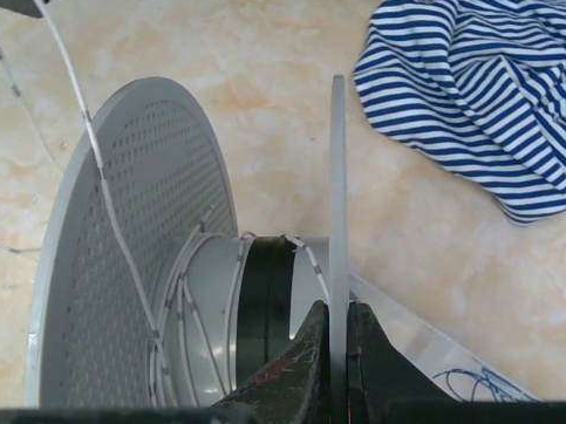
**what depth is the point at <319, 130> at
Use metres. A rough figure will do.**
Looking through the camera, the point at <319, 130> is about 0.43 metres away.

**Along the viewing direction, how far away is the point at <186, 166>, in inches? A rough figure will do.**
The distance between the lens and the point at <186, 166> is 8 inches.

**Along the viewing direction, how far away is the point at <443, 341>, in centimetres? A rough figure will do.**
The depth of the point at <443, 341> is 38 centimetres.

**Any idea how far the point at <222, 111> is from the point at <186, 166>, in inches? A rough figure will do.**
The segment joining the point at <222, 111> and the point at <186, 166> has a length of 10 inches.

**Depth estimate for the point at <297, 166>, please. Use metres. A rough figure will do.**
The camera sees the point at <297, 166> at a depth of 0.42 metres.

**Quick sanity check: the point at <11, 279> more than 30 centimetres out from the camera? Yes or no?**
yes

